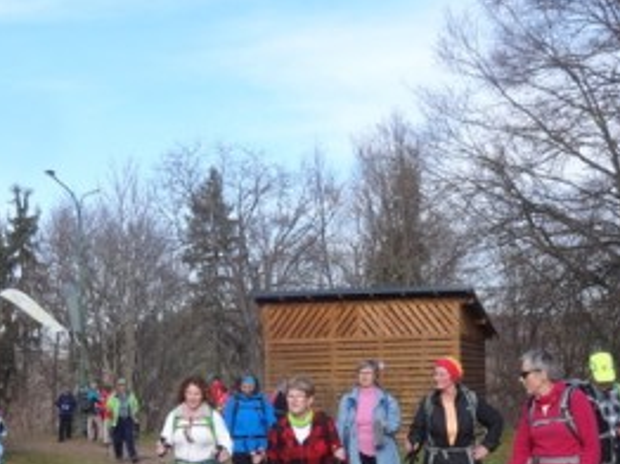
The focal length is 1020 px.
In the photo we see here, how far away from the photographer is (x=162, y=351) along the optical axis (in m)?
58.5

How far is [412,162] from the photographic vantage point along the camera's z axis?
1875 inches

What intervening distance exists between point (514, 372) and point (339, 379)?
15.8m

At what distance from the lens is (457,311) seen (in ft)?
83.5

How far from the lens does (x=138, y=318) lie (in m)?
57.6

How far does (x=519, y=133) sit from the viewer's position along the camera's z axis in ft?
110

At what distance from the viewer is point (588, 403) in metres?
6.92

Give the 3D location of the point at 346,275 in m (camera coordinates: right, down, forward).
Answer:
(1.90, 2.38, 54.36)

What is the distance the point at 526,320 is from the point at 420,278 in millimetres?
11345

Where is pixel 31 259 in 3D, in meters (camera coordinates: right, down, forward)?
(-17.60, 1.73, 63.56)

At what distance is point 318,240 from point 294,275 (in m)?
2.39

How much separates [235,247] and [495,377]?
832 inches

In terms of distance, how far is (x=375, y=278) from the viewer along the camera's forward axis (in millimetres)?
48219

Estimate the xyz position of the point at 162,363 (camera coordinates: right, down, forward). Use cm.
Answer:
(-860, 764, 5832)

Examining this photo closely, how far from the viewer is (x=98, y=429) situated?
31094 mm

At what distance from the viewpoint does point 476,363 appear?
28.9m
